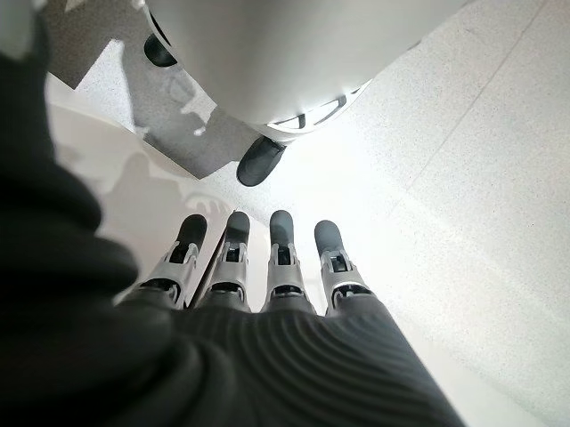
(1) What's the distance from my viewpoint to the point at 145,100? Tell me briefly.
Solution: Relative to the camera, the point at 145,100 sits at a depth of 502 mm.
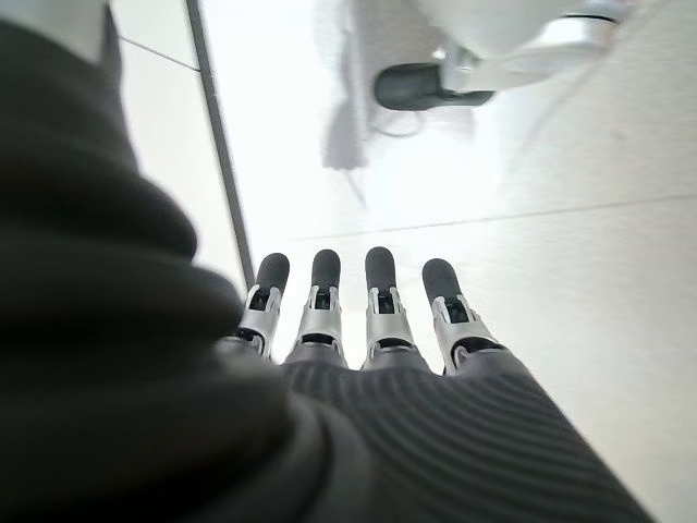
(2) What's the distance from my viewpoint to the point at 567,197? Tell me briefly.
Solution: Relative to the camera, the point at 567,197 sits at a depth of 465 mm.
